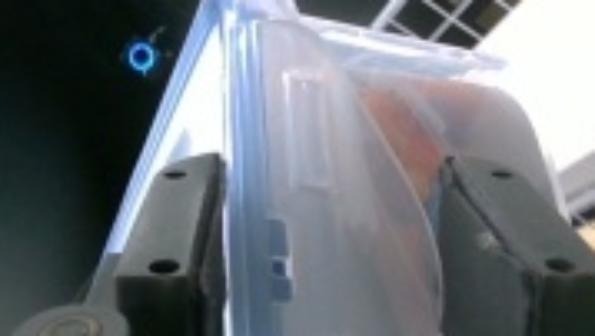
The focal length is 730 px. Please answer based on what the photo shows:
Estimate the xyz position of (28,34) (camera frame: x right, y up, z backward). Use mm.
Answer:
(-588, 290, -1554)

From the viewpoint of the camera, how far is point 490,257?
0.089 m

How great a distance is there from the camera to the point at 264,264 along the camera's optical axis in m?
0.096

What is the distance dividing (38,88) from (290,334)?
5.116ft

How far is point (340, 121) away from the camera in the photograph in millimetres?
126

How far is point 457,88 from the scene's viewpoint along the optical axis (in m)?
0.151

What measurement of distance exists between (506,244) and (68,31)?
1.629 meters

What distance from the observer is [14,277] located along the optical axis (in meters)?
1.401

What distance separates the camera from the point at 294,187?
0.354ft

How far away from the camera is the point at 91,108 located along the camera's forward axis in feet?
5.159

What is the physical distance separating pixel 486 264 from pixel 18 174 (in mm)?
1503

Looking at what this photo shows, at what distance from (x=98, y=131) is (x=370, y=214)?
1521 mm

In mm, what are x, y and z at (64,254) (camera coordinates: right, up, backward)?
(-475, -176, -1454)

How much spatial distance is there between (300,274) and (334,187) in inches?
0.76

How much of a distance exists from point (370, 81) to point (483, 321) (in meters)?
0.062

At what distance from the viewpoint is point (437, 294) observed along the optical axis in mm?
110

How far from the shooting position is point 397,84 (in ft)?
0.474

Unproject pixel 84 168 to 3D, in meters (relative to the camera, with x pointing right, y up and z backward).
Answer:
(-0.456, 0.000, -1.530)
